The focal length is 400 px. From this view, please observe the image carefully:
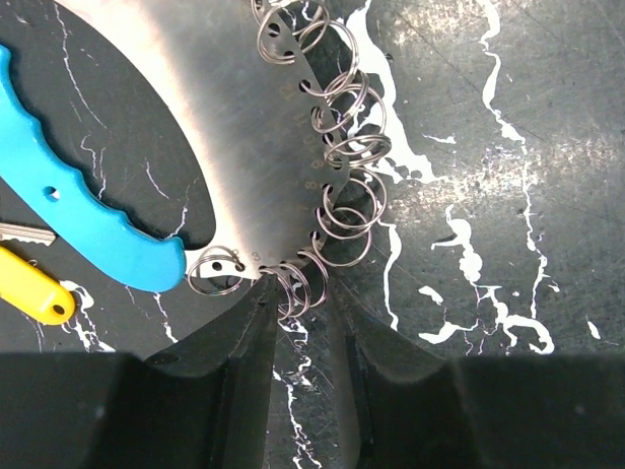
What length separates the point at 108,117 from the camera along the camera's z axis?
0.478ft

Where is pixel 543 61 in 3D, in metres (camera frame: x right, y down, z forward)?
(0.074, -0.055, 0.127)

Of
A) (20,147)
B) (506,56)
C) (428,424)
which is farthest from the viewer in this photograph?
(20,147)

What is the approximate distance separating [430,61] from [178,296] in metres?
0.138

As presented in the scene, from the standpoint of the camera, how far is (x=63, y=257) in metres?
0.172

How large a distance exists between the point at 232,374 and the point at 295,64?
10.0 centimetres

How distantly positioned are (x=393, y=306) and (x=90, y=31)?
0.152m

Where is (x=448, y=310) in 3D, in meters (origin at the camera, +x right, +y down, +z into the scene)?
(0.057, 0.032, 0.167)

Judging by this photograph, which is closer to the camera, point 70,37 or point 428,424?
point 428,424

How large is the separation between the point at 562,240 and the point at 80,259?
0.650 feet

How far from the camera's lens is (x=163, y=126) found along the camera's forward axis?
0.145 m

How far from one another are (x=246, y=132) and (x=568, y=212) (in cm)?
12.1

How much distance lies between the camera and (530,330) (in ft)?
0.550

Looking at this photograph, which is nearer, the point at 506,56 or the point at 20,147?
the point at 506,56

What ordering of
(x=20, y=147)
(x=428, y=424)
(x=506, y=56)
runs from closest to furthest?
(x=428, y=424) → (x=506, y=56) → (x=20, y=147)

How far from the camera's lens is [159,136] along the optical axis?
14.7cm

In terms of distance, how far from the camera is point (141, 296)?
17.7 cm

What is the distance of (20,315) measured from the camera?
187 mm

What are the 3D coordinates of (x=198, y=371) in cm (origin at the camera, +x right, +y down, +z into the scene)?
(-1.7, 2.1, 6.0)

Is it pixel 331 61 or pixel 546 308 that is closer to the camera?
pixel 331 61

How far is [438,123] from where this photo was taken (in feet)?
0.451

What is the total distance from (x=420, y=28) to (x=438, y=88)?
0.020 m

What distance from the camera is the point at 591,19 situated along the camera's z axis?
0.122 metres
